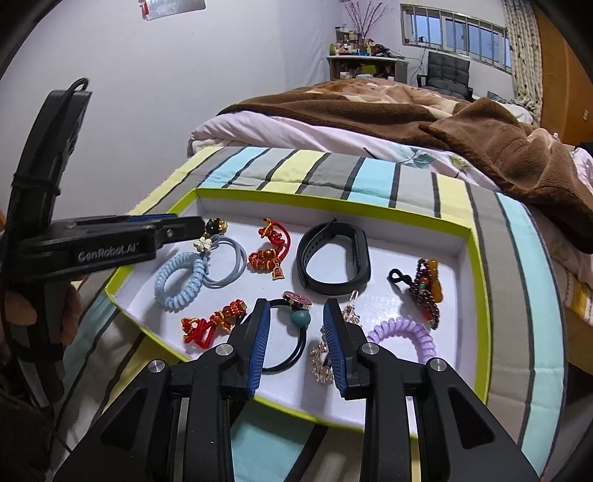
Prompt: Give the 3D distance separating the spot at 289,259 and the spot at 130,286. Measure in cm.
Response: 15.3 cm

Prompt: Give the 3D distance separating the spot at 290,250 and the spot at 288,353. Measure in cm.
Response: 8.7 cm

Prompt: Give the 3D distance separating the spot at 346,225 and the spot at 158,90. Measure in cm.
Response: 131.4 cm

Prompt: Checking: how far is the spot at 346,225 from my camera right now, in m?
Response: 0.181 m

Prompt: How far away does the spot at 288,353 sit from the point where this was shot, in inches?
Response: 5.3 in

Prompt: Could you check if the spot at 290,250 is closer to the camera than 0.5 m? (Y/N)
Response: Y

